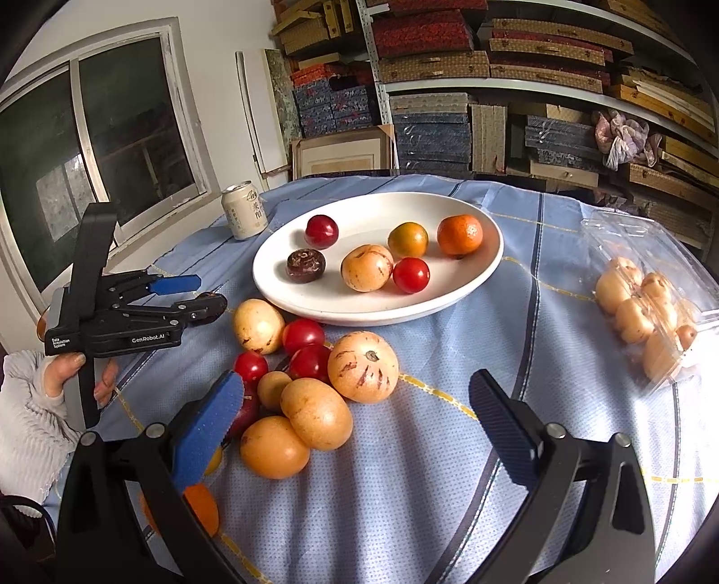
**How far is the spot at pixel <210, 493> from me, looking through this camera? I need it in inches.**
4.7 inches

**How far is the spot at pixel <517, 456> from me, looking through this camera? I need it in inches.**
2.5 inches

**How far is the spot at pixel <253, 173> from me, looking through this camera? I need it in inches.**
55.9 inches

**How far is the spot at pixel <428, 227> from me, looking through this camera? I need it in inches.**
12.9 inches

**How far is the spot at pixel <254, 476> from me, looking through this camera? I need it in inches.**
5.3 inches

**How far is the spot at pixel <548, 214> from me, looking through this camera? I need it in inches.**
13.2 inches

